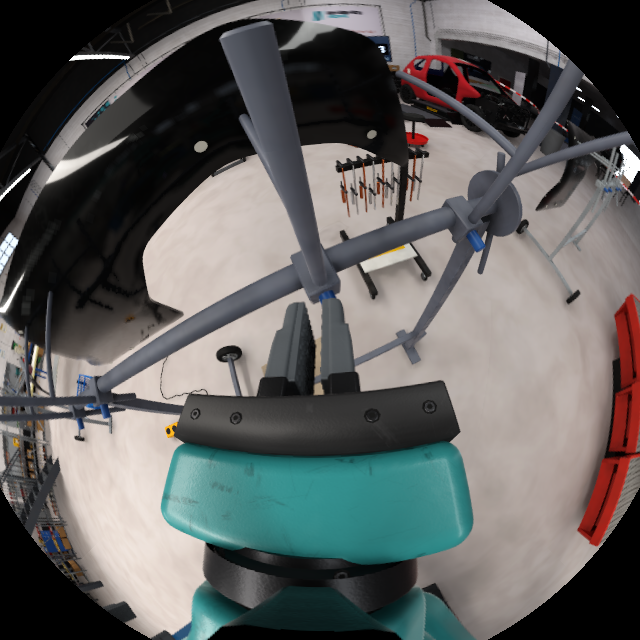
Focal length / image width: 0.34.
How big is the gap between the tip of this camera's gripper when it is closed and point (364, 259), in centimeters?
21.4

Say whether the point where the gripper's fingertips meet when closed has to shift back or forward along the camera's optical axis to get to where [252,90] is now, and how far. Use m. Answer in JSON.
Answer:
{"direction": "back", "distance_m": 0.084}

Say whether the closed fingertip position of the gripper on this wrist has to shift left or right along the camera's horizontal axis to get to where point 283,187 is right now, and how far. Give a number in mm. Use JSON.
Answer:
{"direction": "left", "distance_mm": 21}

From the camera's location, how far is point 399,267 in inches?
57.37

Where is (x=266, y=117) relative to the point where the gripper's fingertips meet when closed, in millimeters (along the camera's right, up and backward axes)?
(-22, 89, 70)

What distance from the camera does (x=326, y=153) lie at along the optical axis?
238.3 centimetres

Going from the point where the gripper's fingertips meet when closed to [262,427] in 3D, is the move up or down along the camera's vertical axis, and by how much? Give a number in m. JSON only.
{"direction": "down", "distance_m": 0.030}

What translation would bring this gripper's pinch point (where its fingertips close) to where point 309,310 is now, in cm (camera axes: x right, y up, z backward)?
(-7.0, 6.7, -132.6)

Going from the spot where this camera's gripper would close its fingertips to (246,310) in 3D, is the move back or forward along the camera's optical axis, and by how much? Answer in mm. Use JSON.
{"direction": "forward", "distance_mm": 178}

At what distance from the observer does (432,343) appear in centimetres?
120.8

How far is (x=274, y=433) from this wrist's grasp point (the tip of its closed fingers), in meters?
0.081

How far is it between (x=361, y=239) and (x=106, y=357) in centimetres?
112.5

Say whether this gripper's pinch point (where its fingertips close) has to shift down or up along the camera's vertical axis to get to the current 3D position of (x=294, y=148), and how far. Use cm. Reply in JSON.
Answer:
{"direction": "up", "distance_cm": 8.8}

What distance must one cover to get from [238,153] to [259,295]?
26.0 cm

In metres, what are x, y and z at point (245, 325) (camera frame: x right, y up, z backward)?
(-0.539, -0.040, -1.512)

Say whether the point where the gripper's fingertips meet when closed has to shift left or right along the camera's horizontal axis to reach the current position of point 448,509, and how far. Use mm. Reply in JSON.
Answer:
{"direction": "right", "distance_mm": 32}

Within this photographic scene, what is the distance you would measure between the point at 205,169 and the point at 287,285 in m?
0.263

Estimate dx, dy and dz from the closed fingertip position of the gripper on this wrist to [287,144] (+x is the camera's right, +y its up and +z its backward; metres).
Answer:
(-0.015, 0.087, 0.052)

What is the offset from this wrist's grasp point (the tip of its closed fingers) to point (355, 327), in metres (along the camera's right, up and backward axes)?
(0.223, -0.044, -1.217)

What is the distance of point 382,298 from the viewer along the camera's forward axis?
138.9 cm
